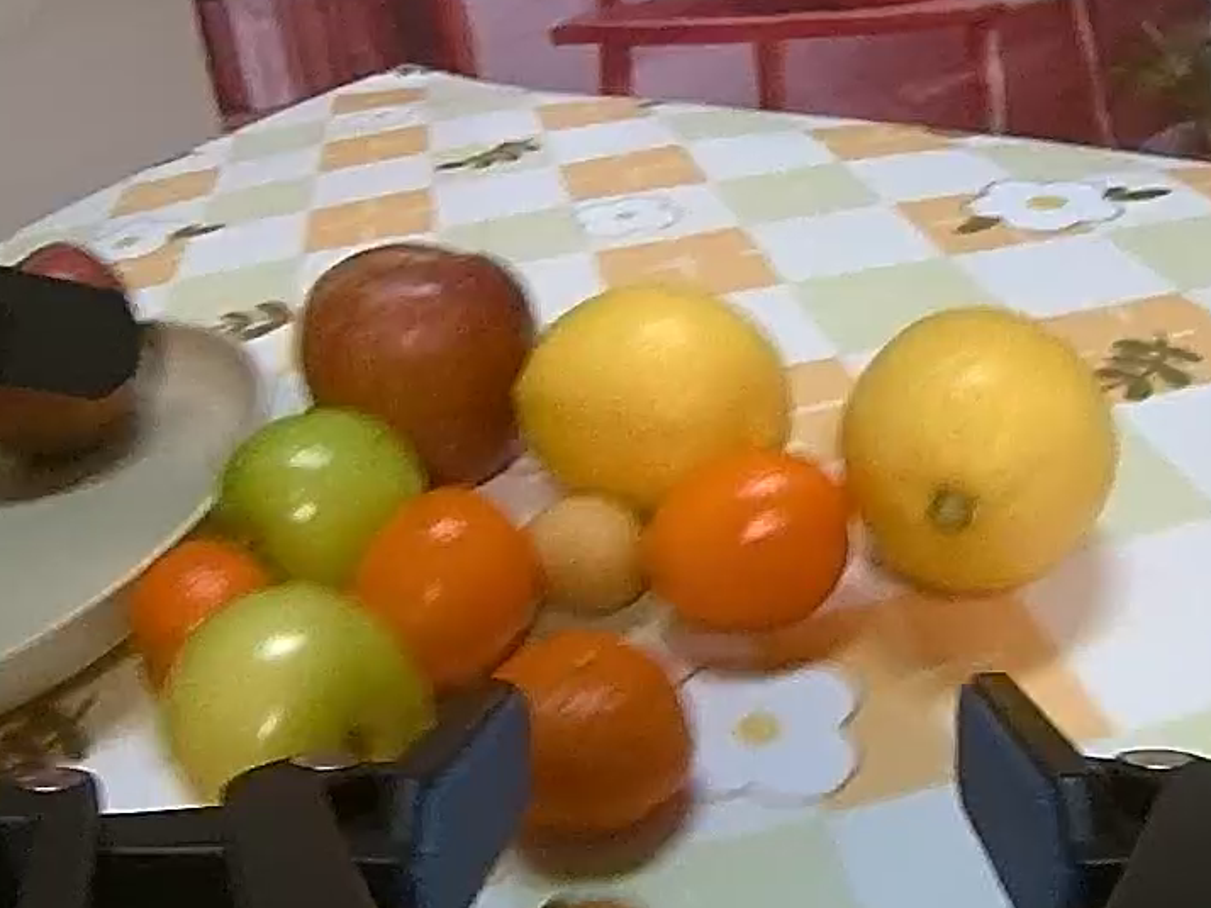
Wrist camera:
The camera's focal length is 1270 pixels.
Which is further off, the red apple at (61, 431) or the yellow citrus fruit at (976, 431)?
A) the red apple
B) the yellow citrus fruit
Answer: A)
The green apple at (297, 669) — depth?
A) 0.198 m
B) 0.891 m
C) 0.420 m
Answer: A)
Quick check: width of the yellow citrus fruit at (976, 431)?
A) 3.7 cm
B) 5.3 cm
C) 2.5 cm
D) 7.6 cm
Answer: B)
